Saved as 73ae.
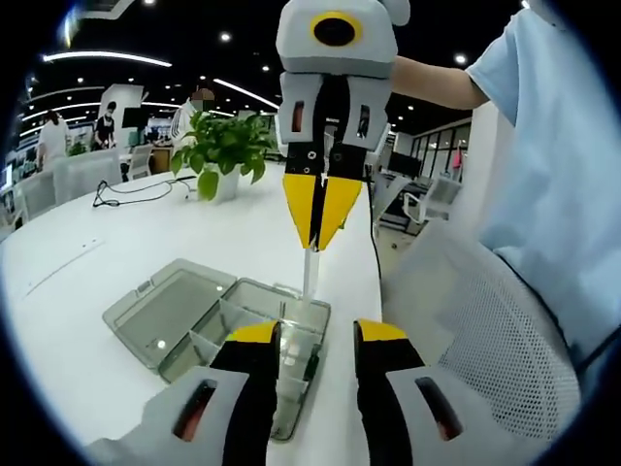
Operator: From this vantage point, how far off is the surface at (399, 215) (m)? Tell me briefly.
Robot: Around 2.865 metres.
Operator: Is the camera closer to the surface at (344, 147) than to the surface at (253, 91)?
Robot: yep
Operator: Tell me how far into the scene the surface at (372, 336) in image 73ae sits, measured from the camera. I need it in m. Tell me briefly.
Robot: Approximately 0.084 metres.
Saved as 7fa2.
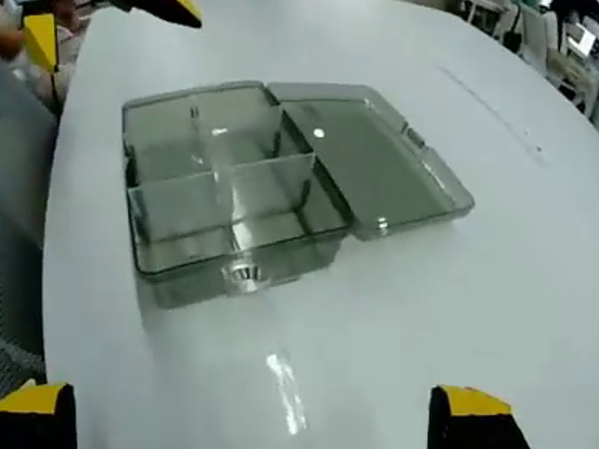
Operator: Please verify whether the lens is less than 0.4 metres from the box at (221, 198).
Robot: yep
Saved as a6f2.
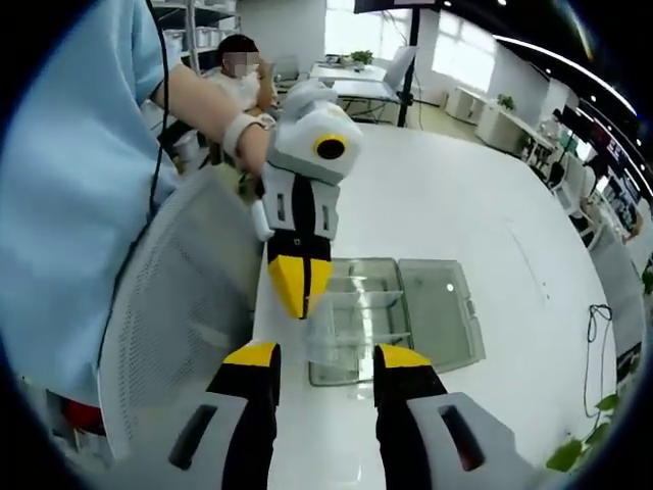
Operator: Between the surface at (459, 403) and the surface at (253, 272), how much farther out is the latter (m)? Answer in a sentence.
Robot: I'd say 0.296 metres.
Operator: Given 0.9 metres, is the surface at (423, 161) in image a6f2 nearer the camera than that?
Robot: yep
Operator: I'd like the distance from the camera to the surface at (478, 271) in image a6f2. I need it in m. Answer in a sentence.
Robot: I'd say 0.323 metres.
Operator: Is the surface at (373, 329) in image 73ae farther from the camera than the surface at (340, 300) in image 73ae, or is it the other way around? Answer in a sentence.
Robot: My answer is the surface at (340, 300) in image 73ae.
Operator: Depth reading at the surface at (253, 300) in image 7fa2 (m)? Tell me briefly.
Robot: 0.187 metres or so.
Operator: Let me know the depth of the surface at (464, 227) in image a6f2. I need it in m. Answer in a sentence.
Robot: That's 0.388 metres.
